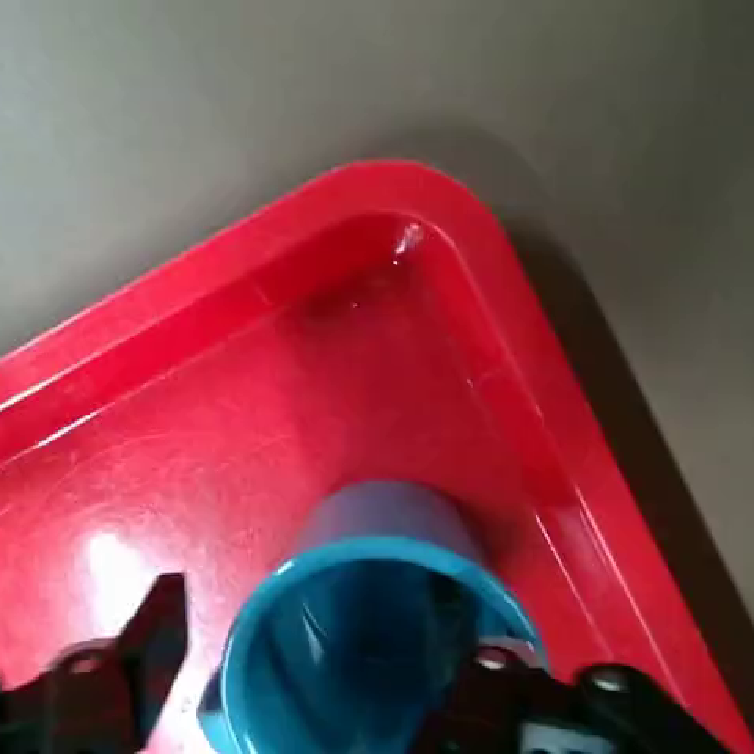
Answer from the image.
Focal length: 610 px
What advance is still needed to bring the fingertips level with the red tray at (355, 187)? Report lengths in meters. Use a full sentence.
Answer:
In the pointing direction, the distance still to close between the jaws and the red tray at (355, 187) is 0.021 meters.
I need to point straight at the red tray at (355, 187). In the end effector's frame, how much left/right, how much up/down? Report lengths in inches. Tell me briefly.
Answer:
The gripper should go 0.5 inches right and 4.1 inches up.
